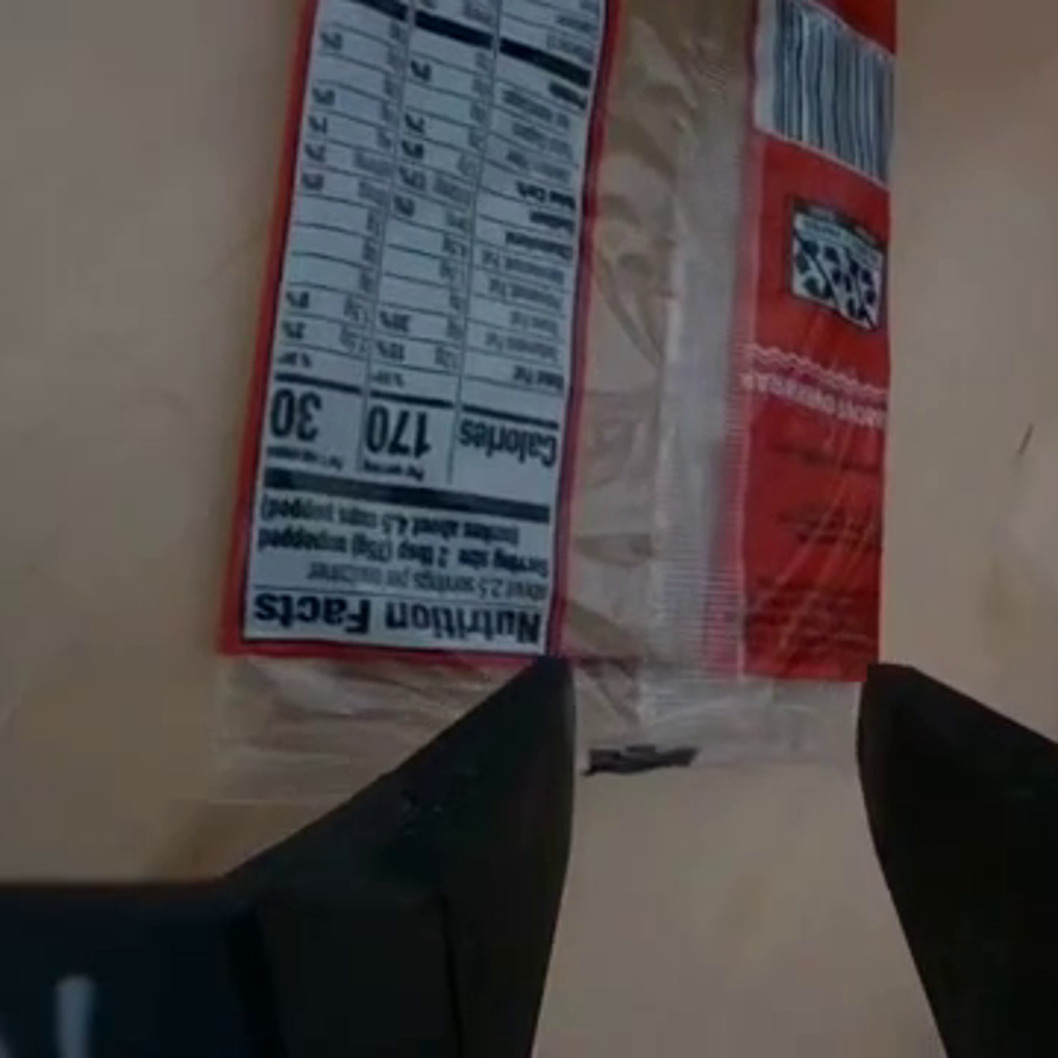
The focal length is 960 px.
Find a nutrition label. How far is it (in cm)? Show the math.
Pixel: (418, 362)
Edge pixels: (276, 306), (580, 337)
Apparent size = √((580 − 276)² + (337 − 306)²) = 306 px
Physical size ≈ 4.0 cm
Depth = focal length × physical size ÷ apparent size = 960 × 4.0 ÷ 306 = 12.5 cm
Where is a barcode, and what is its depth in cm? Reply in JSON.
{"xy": [824, 69], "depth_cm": 15.5}
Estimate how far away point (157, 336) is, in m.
0.116
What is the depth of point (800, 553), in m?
0.144
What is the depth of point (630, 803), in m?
0.142
